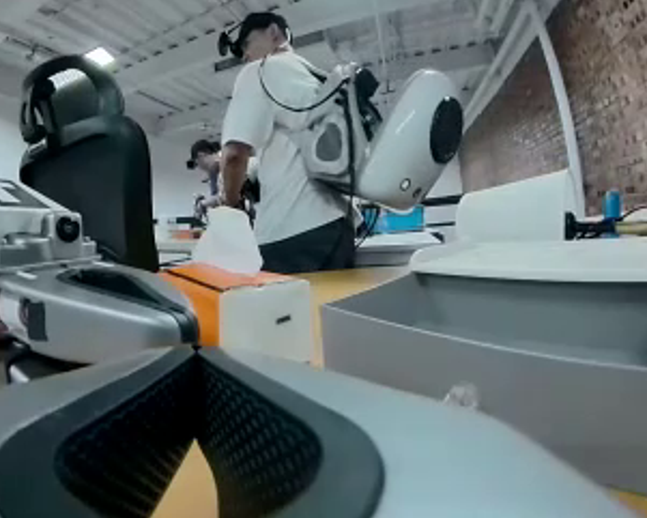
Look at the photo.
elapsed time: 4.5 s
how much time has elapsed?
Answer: 4.5 seconds have elapsed.
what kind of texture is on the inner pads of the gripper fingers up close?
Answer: the dark pads have a bumpy, grid-like texture.
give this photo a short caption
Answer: robot gripper's view of a busy workshop
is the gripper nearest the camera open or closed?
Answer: looks closed, tips together
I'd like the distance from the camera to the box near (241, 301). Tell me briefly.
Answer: 330 millimeters, roughly.
